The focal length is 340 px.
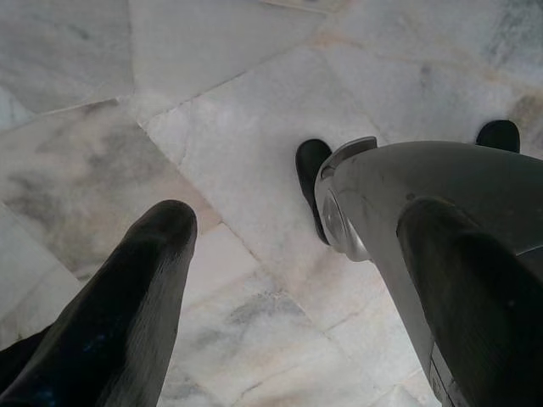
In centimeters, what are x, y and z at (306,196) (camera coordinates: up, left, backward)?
(2.0, -5.4, -59.1)

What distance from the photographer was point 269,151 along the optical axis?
1.903 ft

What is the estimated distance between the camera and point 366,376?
668 mm

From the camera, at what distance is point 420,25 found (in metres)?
0.534

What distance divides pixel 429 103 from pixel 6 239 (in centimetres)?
78.8

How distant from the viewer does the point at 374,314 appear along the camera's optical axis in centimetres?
63.8

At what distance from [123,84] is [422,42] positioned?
0.489m

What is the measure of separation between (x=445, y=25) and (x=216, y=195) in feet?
1.507

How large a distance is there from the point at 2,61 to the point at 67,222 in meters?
0.285

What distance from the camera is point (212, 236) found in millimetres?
615

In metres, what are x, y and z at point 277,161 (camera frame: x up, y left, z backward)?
(0.079, -0.003, -0.584)

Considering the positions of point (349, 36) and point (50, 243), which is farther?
point (50, 243)

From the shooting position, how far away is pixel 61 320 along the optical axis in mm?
57

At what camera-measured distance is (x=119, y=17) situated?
0.537 meters

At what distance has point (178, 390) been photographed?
68.5 centimetres

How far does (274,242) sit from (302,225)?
0.059 m

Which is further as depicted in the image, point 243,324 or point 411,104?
point 243,324

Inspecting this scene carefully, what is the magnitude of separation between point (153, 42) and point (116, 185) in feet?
0.809

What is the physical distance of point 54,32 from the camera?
54.5 centimetres

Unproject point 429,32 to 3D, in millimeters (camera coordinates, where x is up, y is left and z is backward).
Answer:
(277, -243, -536)
